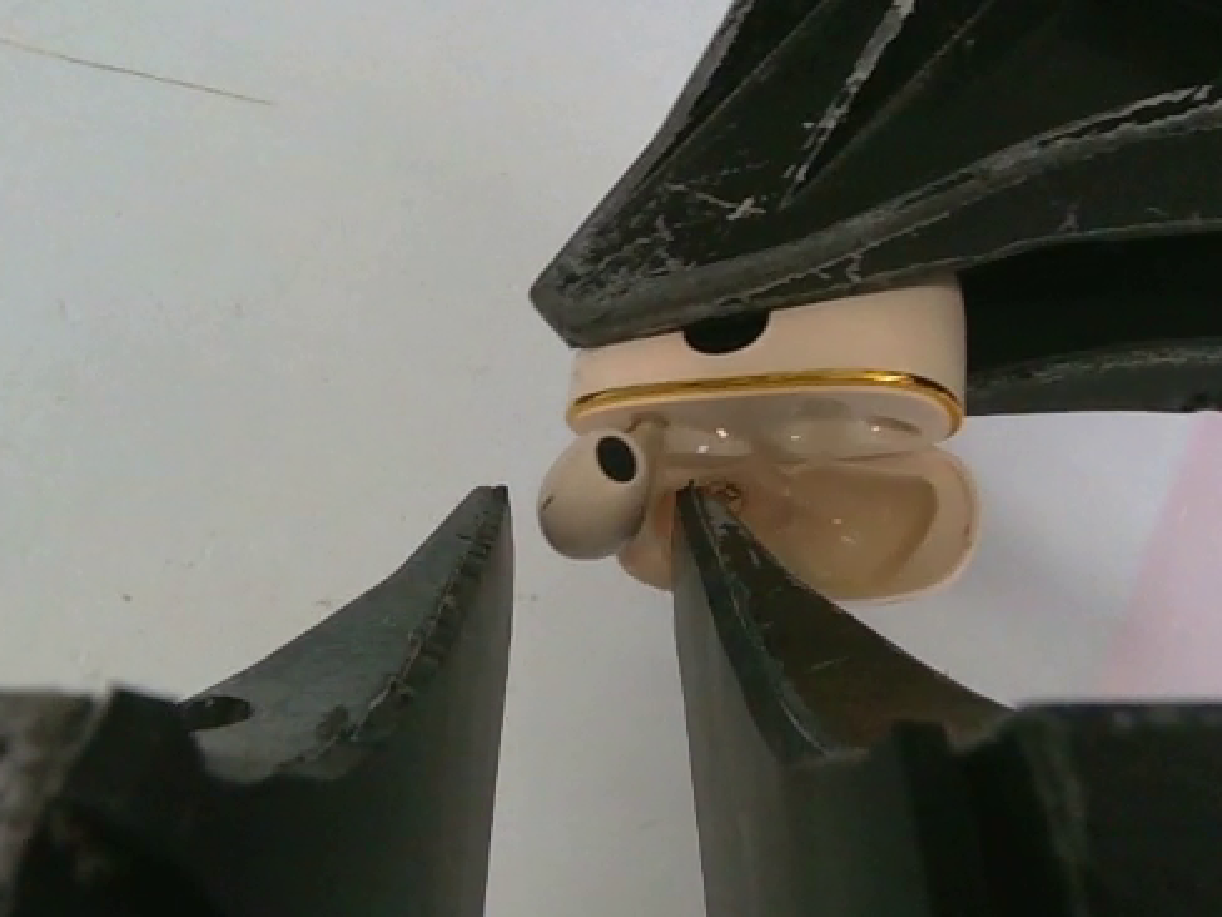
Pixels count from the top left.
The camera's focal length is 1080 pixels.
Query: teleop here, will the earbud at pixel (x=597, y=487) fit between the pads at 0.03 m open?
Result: Yes
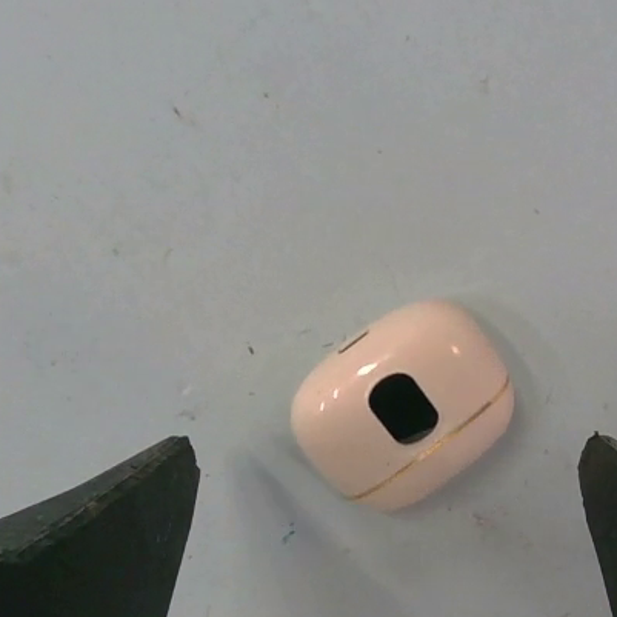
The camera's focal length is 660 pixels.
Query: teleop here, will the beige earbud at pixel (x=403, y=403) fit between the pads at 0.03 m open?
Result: No
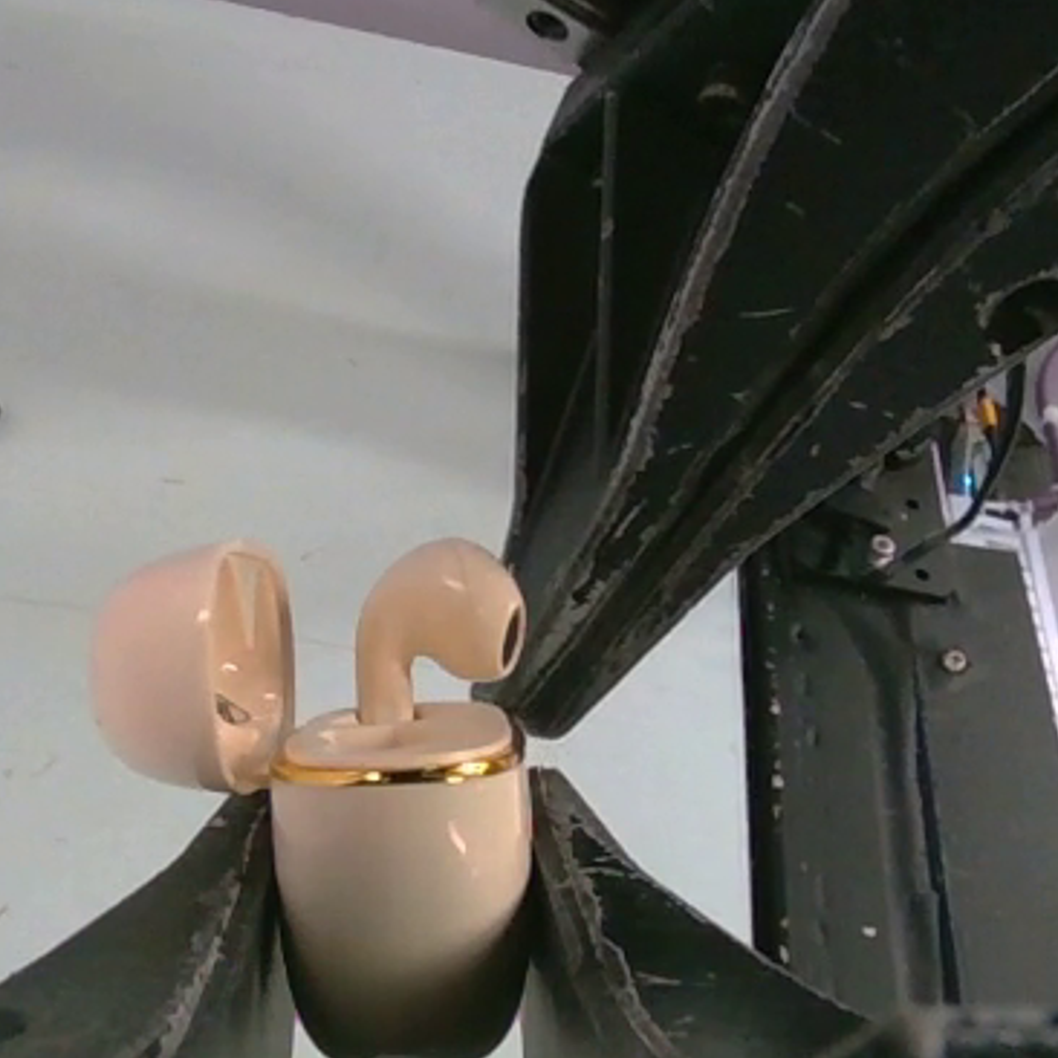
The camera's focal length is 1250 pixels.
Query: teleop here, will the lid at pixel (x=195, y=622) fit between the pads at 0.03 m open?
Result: Yes
